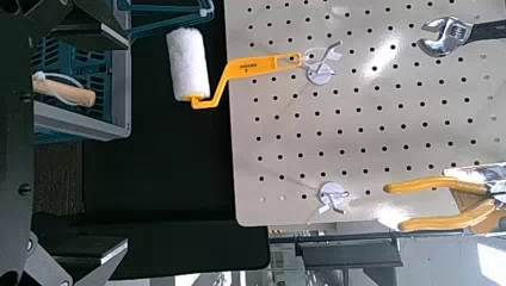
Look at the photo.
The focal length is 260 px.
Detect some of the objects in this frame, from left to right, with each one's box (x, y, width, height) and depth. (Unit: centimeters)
- teal plastic crate: [31, 37, 81, 86]; 32.1 cm
- yellow paint roller: [167, 29, 135, 81]; 30.1 cm
- white pegboard: [226, 0, 280, 225]; 36.6 cm
- wooden handle: [383, 176, 104, 19]; 26.9 cm

